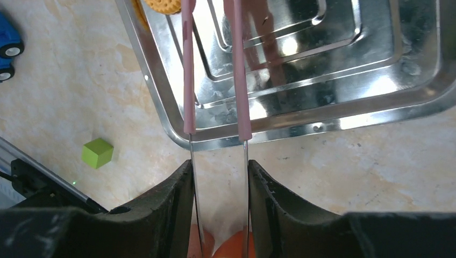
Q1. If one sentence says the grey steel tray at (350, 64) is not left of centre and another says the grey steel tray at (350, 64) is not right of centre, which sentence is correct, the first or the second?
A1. The first.

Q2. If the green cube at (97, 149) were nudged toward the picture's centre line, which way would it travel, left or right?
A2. Right.

